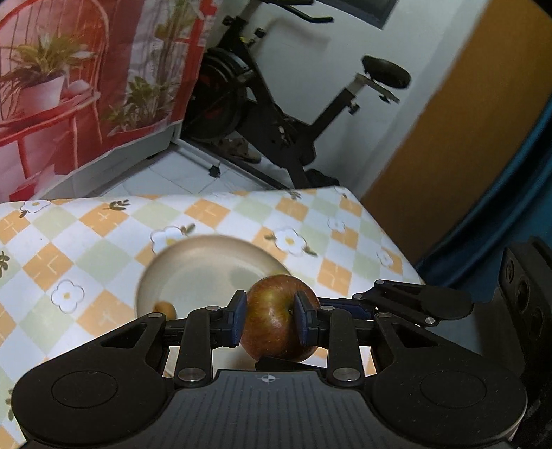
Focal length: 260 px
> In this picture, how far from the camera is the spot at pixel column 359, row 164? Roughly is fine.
It's 138 cm away.
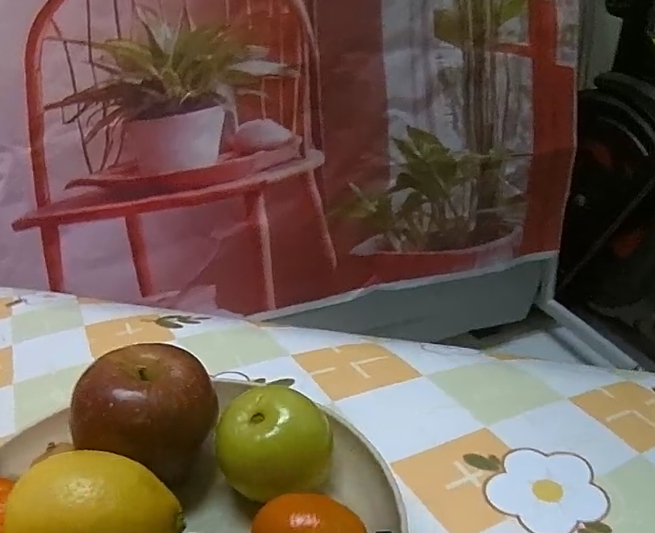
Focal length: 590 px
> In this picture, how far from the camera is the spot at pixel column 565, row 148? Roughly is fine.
It's 108 cm away.
